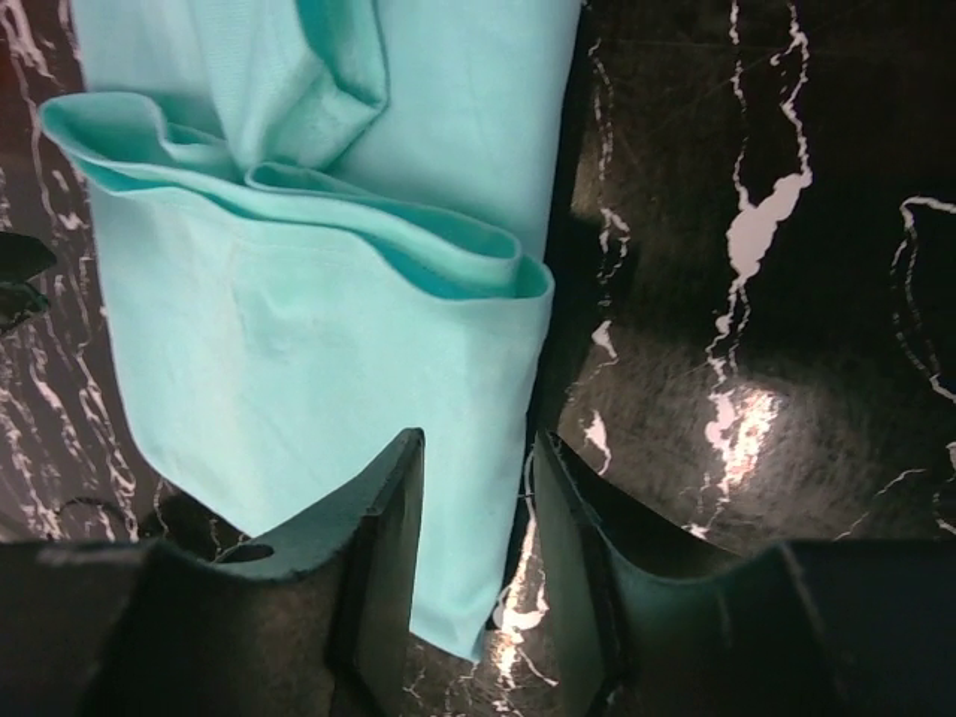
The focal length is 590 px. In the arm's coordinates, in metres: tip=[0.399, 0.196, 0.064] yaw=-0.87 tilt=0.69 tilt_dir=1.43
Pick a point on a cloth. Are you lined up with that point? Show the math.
Cloth: pixel (320, 175)
Where the gripper would land if lowered vertically: (534, 391)
Offset right in the picture ≈ -0.071 m
Offset up in the picture ≈ 0.062 m
Picture right, in the arm's axes = (cos(yaw), sin(yaw)) = (cos(-0.87), sin(-0.87)) = (0.645, -0.764)
Picture up, in the arm's axes = (-sin(yaw), cos(yaw)) = (0.764, 0.645)
Move = offset right × picture right + offset up × picture up = -0.071 × (0.645, -0.764) + 0.062 × (0.764, 0.645) = (0.002, 0.094) m
Target = tip + move = (0.399, 0.196) + (0.002, 0.094) = (0.401, 0.290) m
Distance to move = √(0.002² + 0.094²) = 0.094 m
Lined up (within 0.02 m)? 0.094 ≥ 0.02, so no
